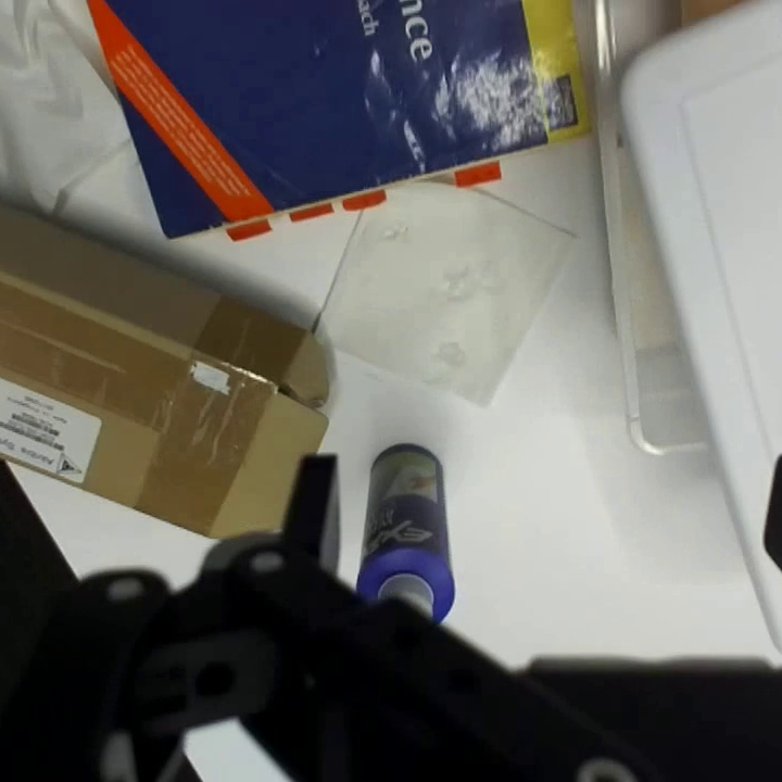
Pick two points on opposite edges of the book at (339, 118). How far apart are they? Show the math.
Physical span: about 23.9 cm
Opposite edges: (126, 118), (579, 118)
Span in pixels = 579 - 126 = 453 px
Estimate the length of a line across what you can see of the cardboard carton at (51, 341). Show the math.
Physical span: about 14.2 cm
Opposite edges: (2, 456), (94, 243)
Span in pixels = sqrt((94 - 2)^2 + (456 - 243)^2) = 232 px
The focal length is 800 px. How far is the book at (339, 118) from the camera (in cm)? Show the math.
Depth = focal length * physical span / span in pixels = 800 * 23.9 / 453 = 42.2 cm
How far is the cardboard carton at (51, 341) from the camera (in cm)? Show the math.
Depth = focal length * physical span / span in pixels = 800 * 14.2 / 232 = 49.0 cm
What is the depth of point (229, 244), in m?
0.489
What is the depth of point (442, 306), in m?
0.505
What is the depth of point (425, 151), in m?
0.425
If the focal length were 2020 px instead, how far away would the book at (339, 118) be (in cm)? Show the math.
Depth = focal length * physical span / span in pixels = 2020 * 23.9 / 453 = 106.6 cm
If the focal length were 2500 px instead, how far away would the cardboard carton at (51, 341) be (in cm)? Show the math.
Depth = focal length * physical span / span in pixels = 2500 * 14.2 / 232 = 153.0 cm
